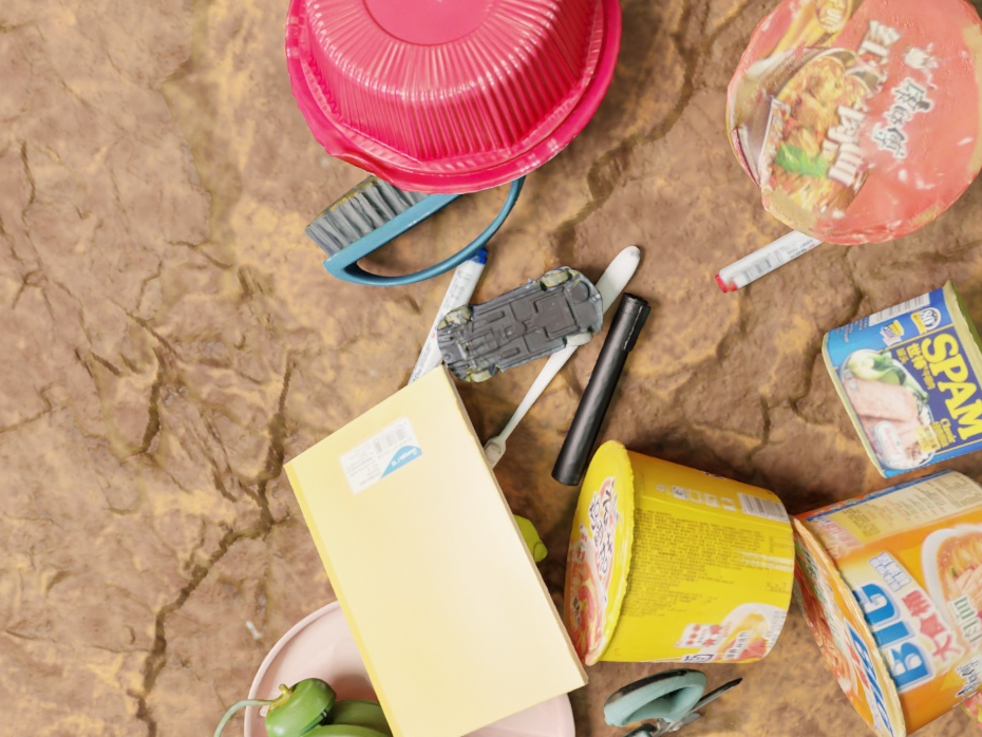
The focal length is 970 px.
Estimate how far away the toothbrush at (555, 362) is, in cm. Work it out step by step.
Edges: (637, 246), (488, 465)
Physical size across the line of sight ≈ 17.1 cm
Size in pixels = sqrt((637 - 488)^2 + (465 - 246)^2) = 265 px
Distance = focal length * physical size / size in pixels = 970 * 17.1 / 265 = 62.6 cm
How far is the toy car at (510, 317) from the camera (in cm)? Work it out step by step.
Edges: (442, 356), (599, 293)
Physical size across the line of sight ≈ 10.5 cm
Size in pixels = sqrt((599 - 442)^2 + (356 - 293)^2) = 169 px
Distance = focal length * physical size / size in pixels = 970 * 10.5 / 169 = 60.3 cm
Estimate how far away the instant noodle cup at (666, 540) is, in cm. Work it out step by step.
Edges: (567, 553), (795, 553)
Physical size across the line of sight ≈ 14.0 cm
Size in pixels = 795 - 567 = 228 px
Distance = focal length * physical size / size in pixels = 970 * 14.0 / 228 = 59.6 cm
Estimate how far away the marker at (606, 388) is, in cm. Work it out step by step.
Edges: (638, 297), (562, 484)
Physical size across the line of sight ≈ 13.0 cm
Size in pixels = sqrt((638 - 562)^2 + (484 - 297)^2) = 202 px
Distance = focal length * physical size / size in pixels = 970 * 13.0 / 202 = 62.4 cm
